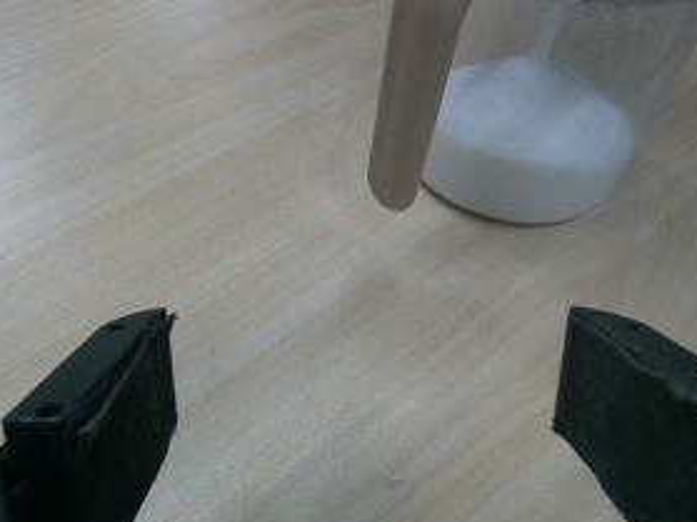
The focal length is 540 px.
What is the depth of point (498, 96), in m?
0.156
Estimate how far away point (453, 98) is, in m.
0.165
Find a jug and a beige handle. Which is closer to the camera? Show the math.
Jug: at (555, 68), depth ≈ 14.6 cm
Beige handle: at (415, 41), depth ≈ 12.5 cm
Comparison: 12.5 < 14.6
Answer: beige handle
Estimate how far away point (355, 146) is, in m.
0.214
